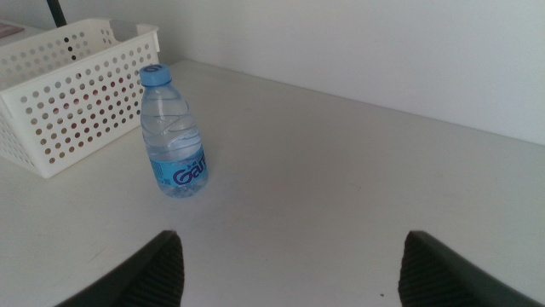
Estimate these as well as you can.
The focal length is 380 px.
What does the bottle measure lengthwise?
16.6 centimetres
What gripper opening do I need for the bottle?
6.1 centimetres
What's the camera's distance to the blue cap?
40.0 centimetres
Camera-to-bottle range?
43.4 centimetres
